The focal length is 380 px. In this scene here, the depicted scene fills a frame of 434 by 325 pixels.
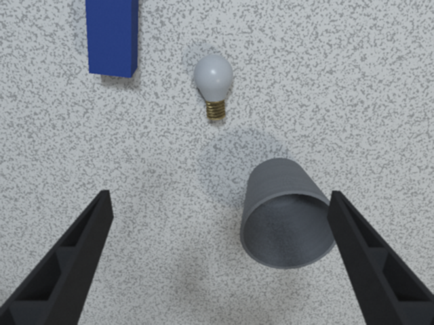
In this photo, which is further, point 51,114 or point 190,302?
point 190,302

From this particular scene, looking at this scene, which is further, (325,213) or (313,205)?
(313,205)

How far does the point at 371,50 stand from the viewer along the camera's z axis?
0.316 meters

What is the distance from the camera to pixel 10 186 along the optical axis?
0.381 metres

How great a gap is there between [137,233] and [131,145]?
0.109 m

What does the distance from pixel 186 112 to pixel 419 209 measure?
267 millimetres

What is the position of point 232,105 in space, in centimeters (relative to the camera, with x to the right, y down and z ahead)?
(1.4, -5.2, 33.9)

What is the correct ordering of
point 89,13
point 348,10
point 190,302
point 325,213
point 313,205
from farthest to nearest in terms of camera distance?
point 190,302 → point 313,205 → point 325,213 → point 348,10 → point 89,13

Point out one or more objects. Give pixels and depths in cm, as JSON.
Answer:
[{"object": "bulb", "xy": [213, 83], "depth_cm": 29.6}, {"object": "cup", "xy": [285, 217], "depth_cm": 37.9}, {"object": "block", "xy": [111, 37], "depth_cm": 28.0}]

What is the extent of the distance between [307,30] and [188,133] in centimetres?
13.7

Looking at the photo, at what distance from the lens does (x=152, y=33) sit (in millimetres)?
308

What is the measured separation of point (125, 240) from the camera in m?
0.418

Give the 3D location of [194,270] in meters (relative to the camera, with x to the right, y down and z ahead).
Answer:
(-0.027, 0.127, 0.441)

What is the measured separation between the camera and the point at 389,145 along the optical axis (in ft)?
1.184

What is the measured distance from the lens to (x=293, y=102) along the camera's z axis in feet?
1.112

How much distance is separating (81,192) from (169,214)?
9.4 cm

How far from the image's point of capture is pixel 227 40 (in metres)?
0.311

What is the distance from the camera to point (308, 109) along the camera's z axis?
1.122ft
